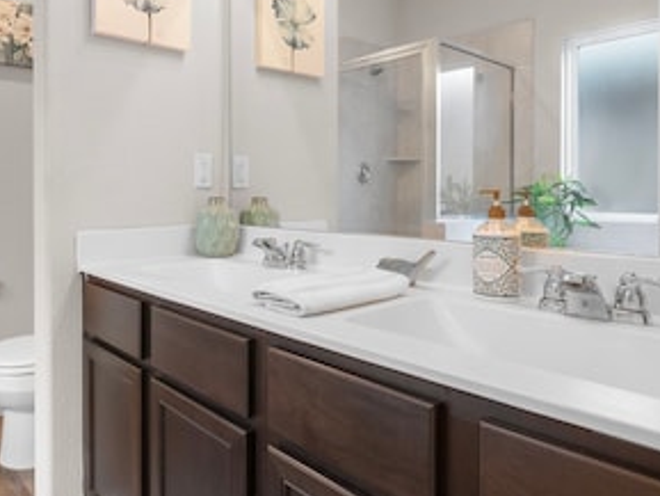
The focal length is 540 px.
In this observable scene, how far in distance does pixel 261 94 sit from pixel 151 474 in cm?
117

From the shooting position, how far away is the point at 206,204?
1.81 metres

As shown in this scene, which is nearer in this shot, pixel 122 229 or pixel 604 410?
pixel 604 410

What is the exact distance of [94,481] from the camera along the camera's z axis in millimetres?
1508

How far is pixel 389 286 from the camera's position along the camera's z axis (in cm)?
121

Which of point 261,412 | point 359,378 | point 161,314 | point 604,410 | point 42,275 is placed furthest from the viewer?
point 42,275

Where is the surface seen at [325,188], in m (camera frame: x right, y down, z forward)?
(-0.04, -0.18, 1.65)

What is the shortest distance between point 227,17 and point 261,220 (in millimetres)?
732

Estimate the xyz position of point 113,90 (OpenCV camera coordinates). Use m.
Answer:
(-0.67, -0.48, 1.52)

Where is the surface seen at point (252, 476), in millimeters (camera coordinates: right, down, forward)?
(-159, 416, 1043)

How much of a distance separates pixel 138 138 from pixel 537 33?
1090mm

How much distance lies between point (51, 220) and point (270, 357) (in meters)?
0.86

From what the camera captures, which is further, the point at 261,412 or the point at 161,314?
the point at 161,314

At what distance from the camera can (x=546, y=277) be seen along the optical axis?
3.82 ft

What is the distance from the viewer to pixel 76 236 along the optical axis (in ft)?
4.88

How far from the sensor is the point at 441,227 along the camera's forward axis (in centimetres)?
141

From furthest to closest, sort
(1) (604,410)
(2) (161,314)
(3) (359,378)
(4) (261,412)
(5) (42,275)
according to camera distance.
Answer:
(5) (42,275) → (2) (161,314) → (4) (261,412) → (3) (359,378) → (1) (604,410)

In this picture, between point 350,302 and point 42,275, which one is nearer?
point 350,302

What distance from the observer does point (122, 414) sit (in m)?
1.37

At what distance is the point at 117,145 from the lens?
1.55 metres

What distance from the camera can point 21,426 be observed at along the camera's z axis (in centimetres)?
191

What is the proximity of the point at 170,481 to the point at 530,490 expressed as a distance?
826 millimetres

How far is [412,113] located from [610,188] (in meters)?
0.48
